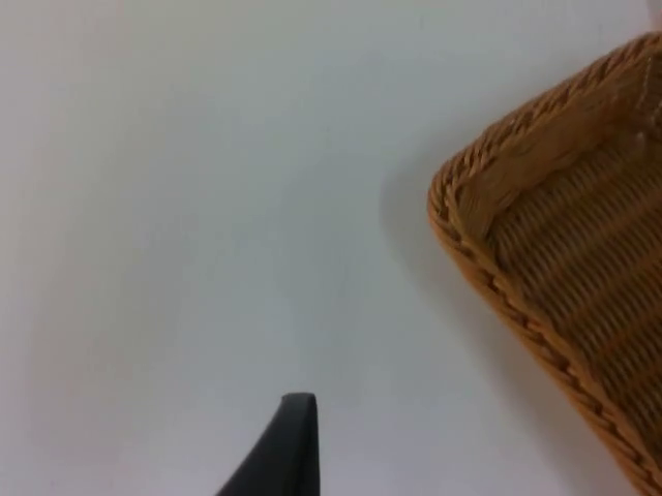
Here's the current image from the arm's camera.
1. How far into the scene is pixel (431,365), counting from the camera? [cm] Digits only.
36.6
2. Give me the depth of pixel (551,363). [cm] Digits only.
30.5
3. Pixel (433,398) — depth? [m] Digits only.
0.360
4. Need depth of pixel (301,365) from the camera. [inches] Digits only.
14.3
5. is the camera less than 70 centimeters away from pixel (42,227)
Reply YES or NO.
YES.
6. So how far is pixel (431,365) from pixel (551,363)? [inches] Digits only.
3.1
